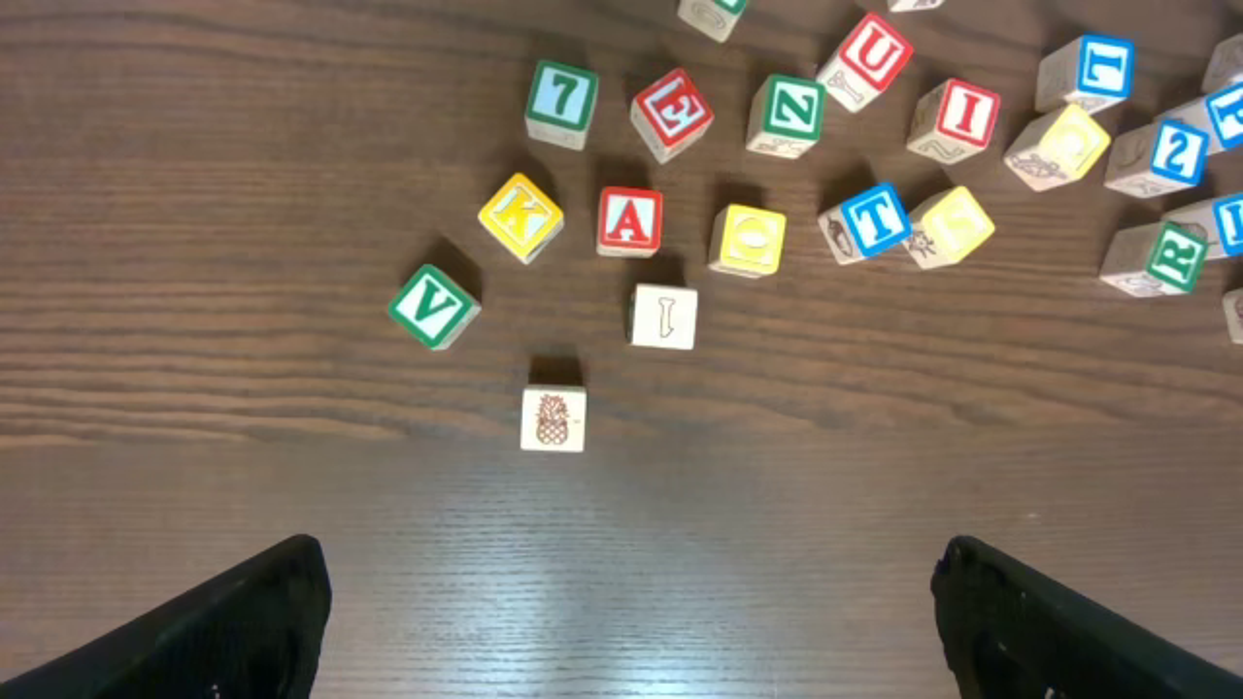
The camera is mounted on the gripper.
Prompt: In a frame centered on the yellow-topped cube @ (748, 235) with image x pointing right, is the x coordinate of the wooden block @ (519, 216) negative or positive? Answer in JSON.
Response: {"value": "negative"}

Prompt: A cursor meant for the wooden block @ (519, 216) was placed on the yellow-topped cube @ (748, 235) by mistake. Which direction, as seen in this photo, corrects it: left or right? Answer in JSON.
Response: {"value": "left"}

